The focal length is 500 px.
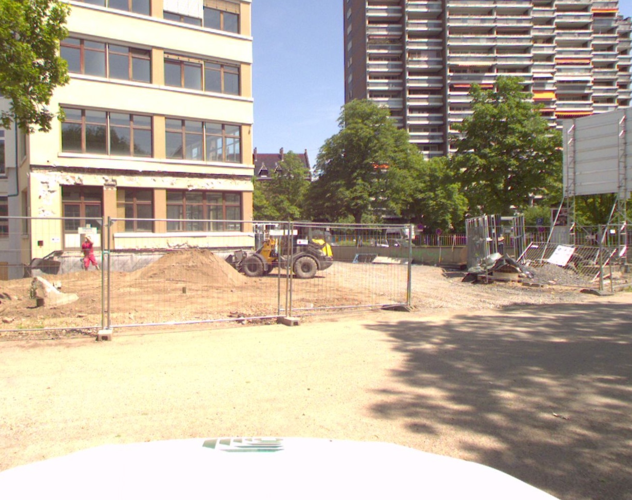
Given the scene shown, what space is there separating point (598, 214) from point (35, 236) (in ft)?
141

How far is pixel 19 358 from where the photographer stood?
6.37 m

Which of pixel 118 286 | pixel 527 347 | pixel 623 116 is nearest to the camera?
pixel 527 347

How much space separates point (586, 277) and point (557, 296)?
7.64m

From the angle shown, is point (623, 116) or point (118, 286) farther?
point (623, 116)

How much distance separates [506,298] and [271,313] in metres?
7.23

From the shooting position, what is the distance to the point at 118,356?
265 inches

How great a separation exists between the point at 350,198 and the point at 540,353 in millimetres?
32298

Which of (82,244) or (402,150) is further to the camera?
(402,150)

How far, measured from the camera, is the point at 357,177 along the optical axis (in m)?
42.9

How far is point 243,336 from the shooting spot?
329 inches

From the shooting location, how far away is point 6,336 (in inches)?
303

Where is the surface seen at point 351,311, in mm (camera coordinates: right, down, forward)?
(720, 1362, 11452)

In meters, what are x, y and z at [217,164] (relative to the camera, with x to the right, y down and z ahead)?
(-6.12, -5.17, 29.87)

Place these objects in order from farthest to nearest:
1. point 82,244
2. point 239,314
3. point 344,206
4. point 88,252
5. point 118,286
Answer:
point 344,206
point 82,244
point 88,252
point 118,286
point 239,314

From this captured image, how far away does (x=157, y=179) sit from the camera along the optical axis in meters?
27.6

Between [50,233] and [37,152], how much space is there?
162 inches

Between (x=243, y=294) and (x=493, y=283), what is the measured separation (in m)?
9.01

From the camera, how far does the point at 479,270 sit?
19.4 meters

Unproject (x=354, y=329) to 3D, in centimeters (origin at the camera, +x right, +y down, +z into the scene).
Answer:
(63, 142, 927)

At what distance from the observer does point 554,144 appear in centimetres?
2943

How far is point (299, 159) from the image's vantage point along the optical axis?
51.1 m
